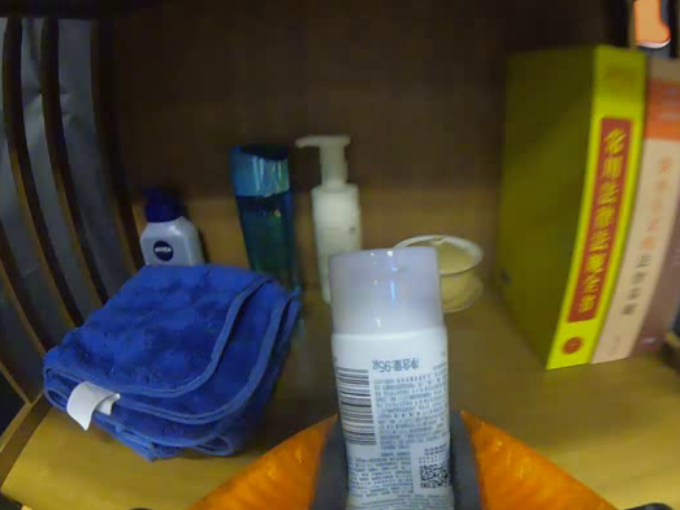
### From the camera's viewpoint, on which side of the pale cap at pixel [386, 292] is the small white bottle at pixel [168, 234] not located: right or left? Answer in JSON.
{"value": "right"}

### In a horizontally mirrored copy of this shot, the pale cap at pixel [386, 292] sits on which side of the small white bottle at pixel [168, 234], left or right? Answer in JSON.
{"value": "left"}

### With fake shallow focus locked on the nearest part of the scene, which of the small white bottle at pixel [168, 234] or the pale cap at pixel [386, 292] would look softer? Answer in JSON.
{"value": "the small white bottle"}

### Which side of the photo, bottom or top, should a crop start from so that the pump bottle at pixel [334, 204] disappears before the pale cap at pixel [386, 292]? Answer in JSON.
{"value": "top"}

